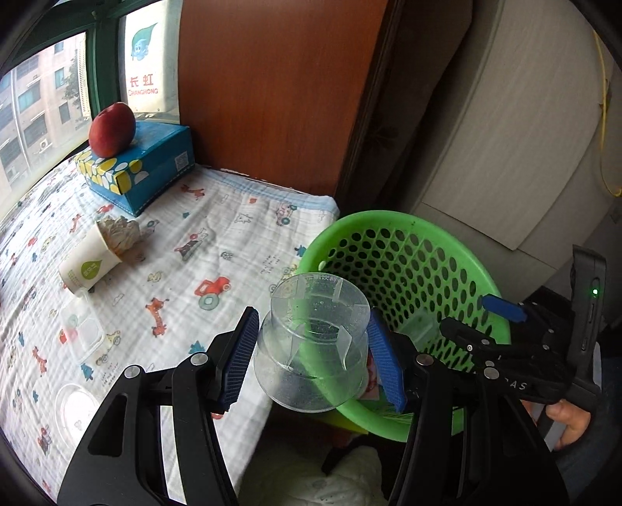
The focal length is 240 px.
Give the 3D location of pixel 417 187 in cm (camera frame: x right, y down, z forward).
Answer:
(28.7, -17.6, 59.7)

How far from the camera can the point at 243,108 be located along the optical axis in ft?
0.974

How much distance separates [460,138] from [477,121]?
6.0 centimetres

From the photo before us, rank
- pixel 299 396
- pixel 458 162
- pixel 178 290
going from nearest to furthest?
pixel 299 396 → pixel 178 290 → pixel 458 162

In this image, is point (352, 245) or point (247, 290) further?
point (352, 245)

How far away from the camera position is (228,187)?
1.191 feet

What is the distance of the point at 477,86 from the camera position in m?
0.318

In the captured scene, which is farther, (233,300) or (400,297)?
(400,297)

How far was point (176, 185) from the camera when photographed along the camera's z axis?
34.7 cm

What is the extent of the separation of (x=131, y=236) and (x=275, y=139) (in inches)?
9.67

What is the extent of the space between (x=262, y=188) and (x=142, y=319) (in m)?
0.263

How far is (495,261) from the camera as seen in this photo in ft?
1.973

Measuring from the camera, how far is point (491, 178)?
0.441 meters

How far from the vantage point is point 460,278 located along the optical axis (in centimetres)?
29.5

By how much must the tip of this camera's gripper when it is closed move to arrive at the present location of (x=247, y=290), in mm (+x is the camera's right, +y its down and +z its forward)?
(-72, 8, 122)

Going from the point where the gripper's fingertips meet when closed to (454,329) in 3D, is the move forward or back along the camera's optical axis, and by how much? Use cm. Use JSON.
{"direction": "forward", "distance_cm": 3.3}

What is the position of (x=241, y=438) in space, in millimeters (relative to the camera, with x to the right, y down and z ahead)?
(-62, 163, 156)

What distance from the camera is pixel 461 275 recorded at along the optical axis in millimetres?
294

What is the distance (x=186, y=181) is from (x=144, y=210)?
0.091m

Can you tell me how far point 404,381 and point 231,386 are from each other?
0.059 meters

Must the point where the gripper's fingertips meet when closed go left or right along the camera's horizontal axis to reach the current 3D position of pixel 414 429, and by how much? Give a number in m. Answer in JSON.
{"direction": "right", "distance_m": 0.028}

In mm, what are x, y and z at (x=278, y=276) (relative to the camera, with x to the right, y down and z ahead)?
(-39, 29, 271)

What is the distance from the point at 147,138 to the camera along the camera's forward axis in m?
0.294

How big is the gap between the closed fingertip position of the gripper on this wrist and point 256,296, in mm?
134

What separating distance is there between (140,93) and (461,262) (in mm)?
1153

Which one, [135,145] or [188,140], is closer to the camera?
[135,145]

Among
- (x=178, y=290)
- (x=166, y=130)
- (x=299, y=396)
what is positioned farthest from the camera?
(x=166, y=130)
